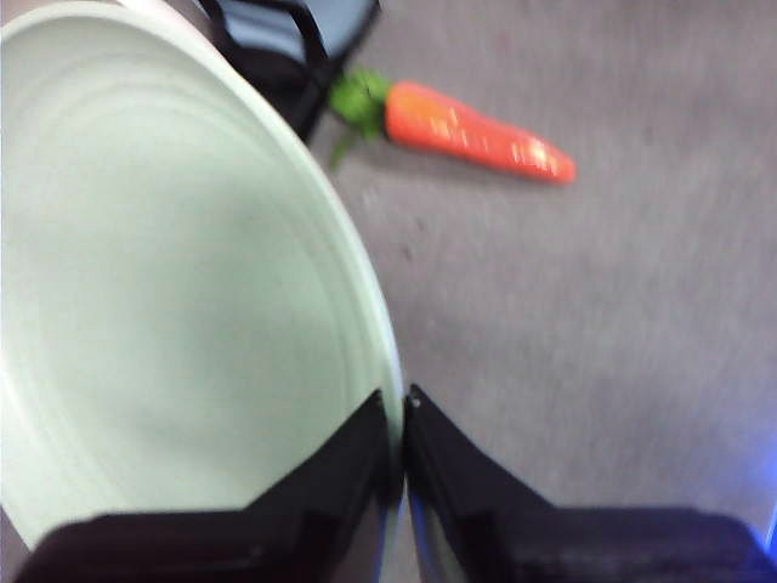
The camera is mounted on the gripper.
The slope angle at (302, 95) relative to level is 11 deg.
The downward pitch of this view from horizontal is 67 deg.
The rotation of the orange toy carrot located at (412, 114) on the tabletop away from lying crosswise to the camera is 31 deg.
